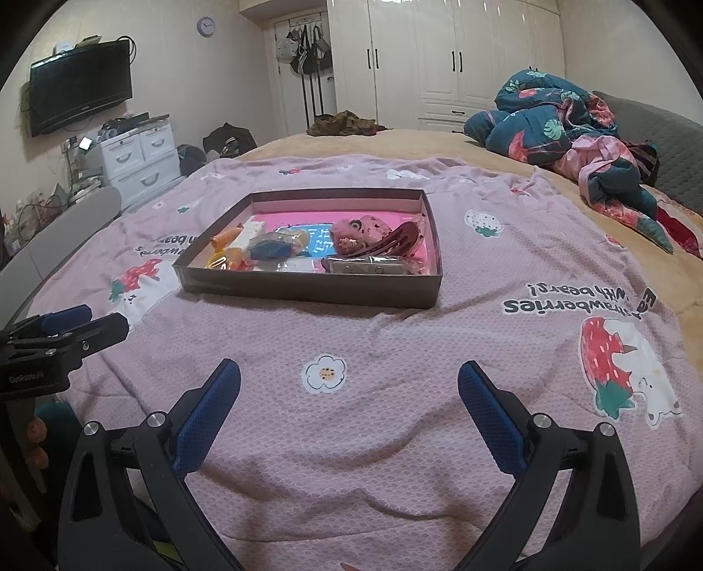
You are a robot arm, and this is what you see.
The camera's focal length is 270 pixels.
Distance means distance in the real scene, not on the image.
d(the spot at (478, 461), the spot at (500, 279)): 20 cm.
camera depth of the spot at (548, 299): 23 cm.
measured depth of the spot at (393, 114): 221 cm.
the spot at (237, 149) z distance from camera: 199 cm.
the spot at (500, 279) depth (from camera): 26 cm.
